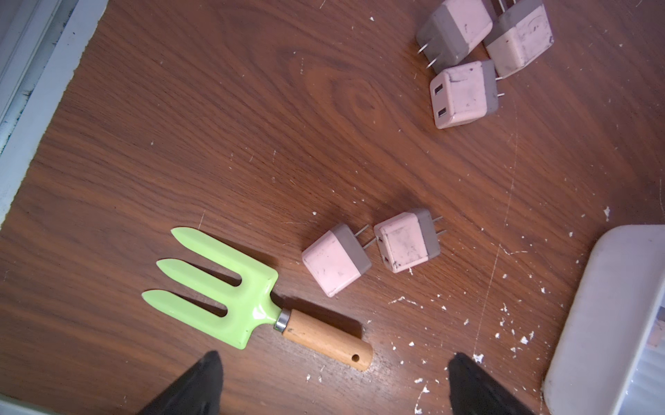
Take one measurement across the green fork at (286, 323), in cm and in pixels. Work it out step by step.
Physical size ≈ 19.0 cm
Endpoints: (159, 260), (369, 365)
Apparent size = √((369 − 159)² + (365 − 260)²) = 235 px
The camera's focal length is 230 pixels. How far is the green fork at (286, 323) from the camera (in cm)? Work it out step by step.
Depth = focal length × physical size / apparent size = 230 × 19.0 / 235 = 18.6 cm
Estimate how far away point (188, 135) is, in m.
0.181
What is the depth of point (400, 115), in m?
0.213
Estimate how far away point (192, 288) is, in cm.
19.1
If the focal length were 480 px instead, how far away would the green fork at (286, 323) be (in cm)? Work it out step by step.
Depth = focal length × physical size / apparent size = 480 × 19.0 / 235 = 38.8 cm
